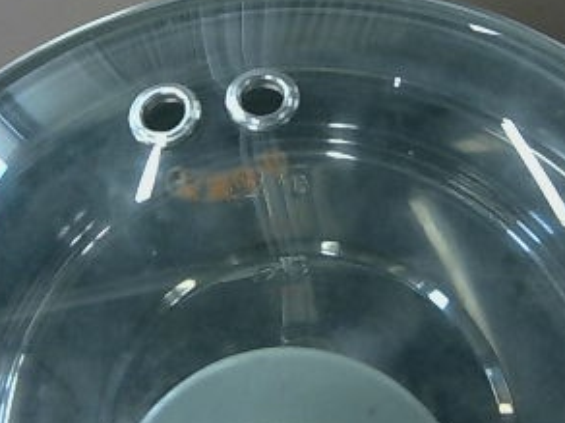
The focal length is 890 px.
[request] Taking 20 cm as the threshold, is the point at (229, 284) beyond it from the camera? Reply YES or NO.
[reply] YES
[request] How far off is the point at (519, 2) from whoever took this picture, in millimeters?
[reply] Around 341 mm.
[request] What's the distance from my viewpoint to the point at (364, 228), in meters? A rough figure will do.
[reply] Somewhere near 0.26 m.
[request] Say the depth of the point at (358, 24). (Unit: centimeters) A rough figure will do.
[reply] I'd say 22 cm.
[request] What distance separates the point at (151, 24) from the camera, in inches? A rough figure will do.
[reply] Roughly 9 in.
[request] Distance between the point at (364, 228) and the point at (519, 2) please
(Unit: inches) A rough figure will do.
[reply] I'd say 5 in.
